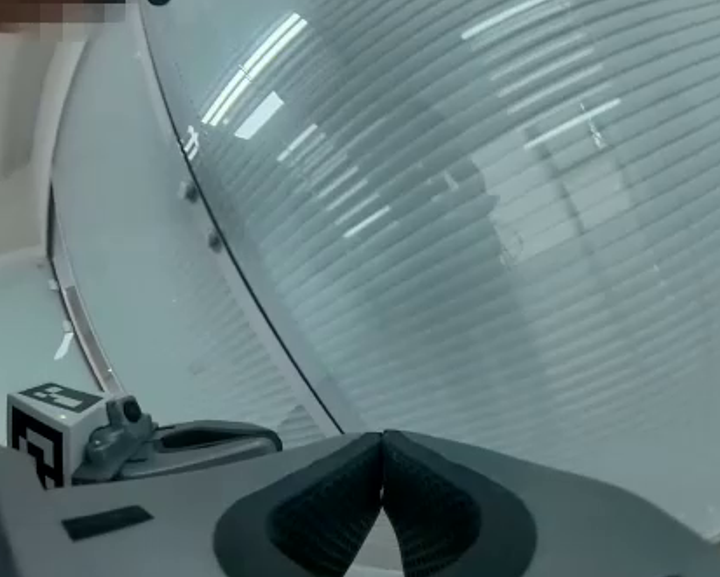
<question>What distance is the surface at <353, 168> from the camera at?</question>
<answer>Approx. 30.2 centimetres</answer>
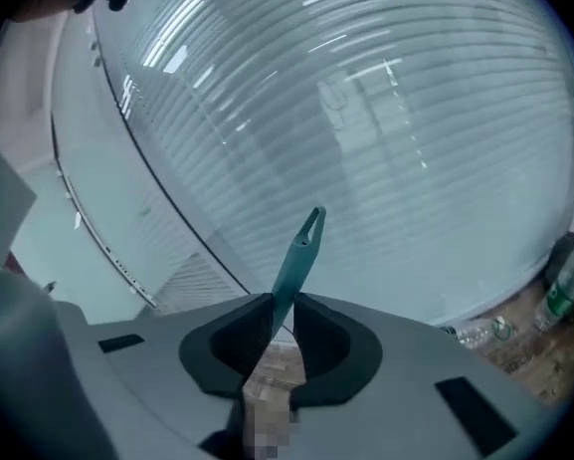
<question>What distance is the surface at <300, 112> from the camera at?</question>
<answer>Approx. 15.5 centimetres</answer>
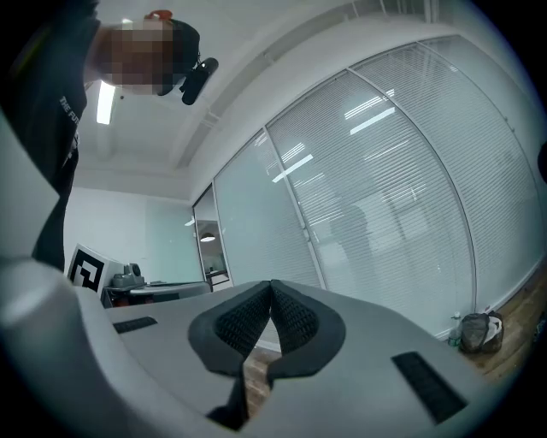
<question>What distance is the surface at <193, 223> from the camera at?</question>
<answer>Approx. 233.5 centimetres</answer>
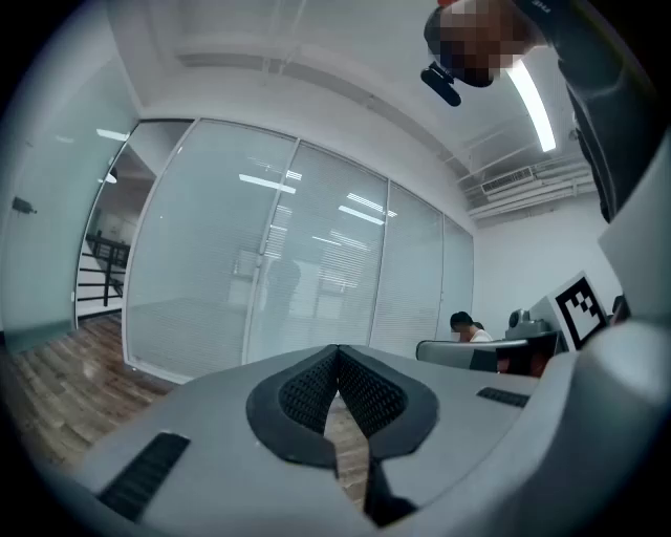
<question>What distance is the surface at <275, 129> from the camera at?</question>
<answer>Approx. 125.3 centimetres</answer>
